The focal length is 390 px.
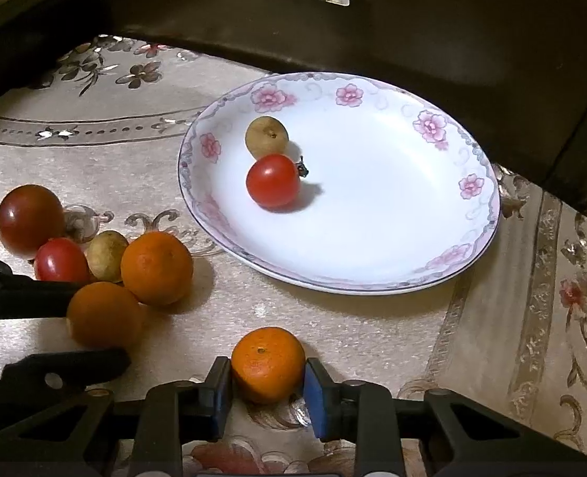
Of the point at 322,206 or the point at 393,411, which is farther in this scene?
the point at 322,206

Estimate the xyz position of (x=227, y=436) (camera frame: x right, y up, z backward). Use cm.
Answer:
(-2.7, -8.2, -14.5)

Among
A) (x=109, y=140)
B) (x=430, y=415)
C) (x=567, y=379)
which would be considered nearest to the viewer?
(x=430, y=415)

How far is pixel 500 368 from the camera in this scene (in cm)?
17.0

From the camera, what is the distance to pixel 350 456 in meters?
0.14

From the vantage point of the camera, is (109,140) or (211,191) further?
(109,140)

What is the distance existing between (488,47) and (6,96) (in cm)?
42.3

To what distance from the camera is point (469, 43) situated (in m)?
0.22

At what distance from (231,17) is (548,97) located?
25.7 cm

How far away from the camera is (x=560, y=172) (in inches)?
9.73

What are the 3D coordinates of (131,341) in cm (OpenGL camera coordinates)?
(-7.0, -4.4, -15.4)

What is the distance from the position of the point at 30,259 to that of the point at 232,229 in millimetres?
116

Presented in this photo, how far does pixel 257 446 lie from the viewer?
143 millimetres

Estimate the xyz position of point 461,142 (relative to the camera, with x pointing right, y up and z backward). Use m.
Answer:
(0.109, 0.063, -0.231)

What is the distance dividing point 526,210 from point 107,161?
11.50 inches

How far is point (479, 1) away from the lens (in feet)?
0.65

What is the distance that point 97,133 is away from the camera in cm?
26.0

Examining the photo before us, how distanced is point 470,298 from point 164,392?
168 millimetres

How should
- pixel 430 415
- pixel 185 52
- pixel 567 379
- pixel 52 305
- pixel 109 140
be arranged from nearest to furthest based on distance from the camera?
pixel 430 415 < pixel 52 305 < pixel 567 379 < pixel 109 140 < pixel 185 52

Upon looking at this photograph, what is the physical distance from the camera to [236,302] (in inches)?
7.31

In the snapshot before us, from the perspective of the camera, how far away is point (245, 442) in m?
0.14

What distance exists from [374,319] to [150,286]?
10.6 centimetres

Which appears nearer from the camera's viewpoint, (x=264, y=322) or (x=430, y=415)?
(x=430, y=415)
